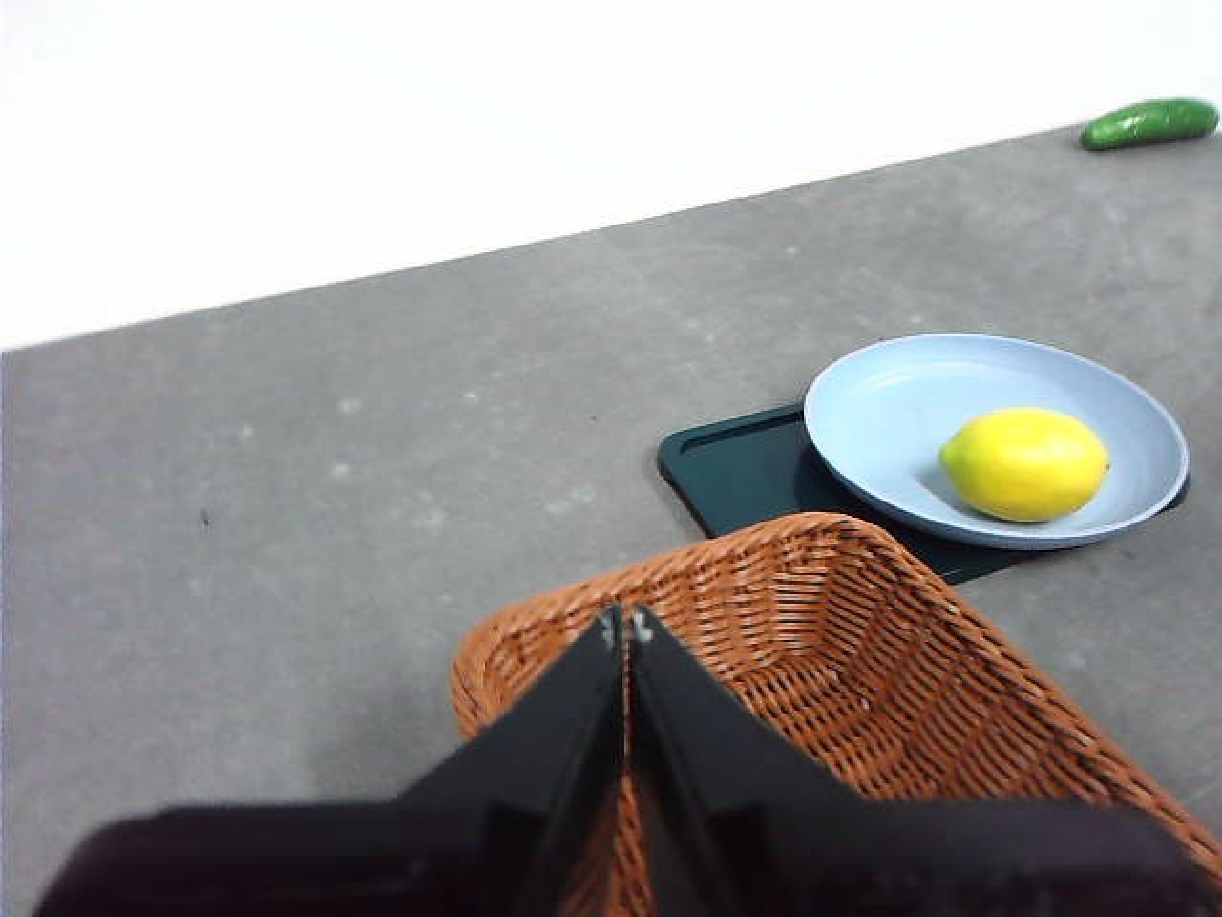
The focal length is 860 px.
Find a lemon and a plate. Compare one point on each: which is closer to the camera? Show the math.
Lemon: at (1020, 463), depth ≈ 43.8 cm
Plate: at (892, 400), depth ≈ 56.0 cm
Compare the depths: 43.8 < 56.0
Closer to the camera: lemon
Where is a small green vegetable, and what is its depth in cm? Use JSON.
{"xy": [1159, 119], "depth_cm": 92.1}
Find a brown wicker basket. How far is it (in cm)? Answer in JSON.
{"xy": [816, 619], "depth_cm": 38.9}
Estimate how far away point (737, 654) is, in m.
0.380
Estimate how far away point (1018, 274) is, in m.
0.711
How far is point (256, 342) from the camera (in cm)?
66.0
